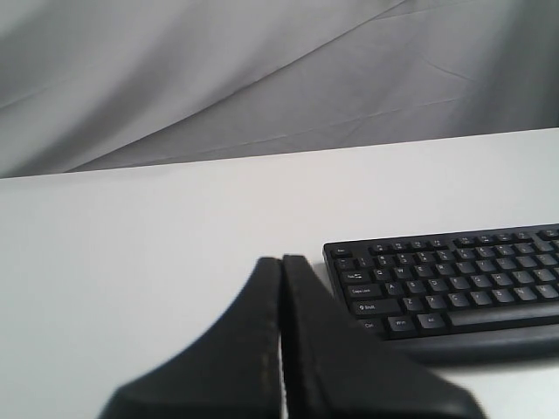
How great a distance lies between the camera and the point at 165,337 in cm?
36.1

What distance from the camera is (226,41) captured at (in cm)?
83.4

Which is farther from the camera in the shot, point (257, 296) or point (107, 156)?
point (107, 156)

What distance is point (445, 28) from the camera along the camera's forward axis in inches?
36.16

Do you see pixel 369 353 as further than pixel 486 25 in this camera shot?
No

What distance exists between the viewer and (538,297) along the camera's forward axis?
13.82 inches

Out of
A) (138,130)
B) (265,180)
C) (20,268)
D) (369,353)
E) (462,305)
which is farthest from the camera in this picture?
(138,130)

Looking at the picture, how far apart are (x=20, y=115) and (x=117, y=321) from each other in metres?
0.589

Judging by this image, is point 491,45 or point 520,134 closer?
point 520,134

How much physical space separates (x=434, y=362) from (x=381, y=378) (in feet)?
0.959

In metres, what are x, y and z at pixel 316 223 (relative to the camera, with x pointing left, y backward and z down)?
(-0.045, -0.493, 0.039)

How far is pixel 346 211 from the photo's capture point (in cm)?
51.2

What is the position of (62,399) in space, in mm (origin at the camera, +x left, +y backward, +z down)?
(157, -316, 153)

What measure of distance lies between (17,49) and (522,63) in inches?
39.97

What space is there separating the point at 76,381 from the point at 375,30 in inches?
32.35

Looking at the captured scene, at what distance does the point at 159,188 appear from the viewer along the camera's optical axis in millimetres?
577

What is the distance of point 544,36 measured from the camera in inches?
36.72

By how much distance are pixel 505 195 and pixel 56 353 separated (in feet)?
1.660

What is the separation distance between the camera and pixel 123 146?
2.978ft

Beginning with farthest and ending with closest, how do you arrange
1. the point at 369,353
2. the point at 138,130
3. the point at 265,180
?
the point at 138,130, the point at 265,180, the point at 369,353

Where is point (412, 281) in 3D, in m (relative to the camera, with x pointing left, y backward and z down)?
(-0.113, -0.362, 0.077)

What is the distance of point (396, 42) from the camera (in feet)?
3.021

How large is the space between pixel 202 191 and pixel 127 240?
0.120 m
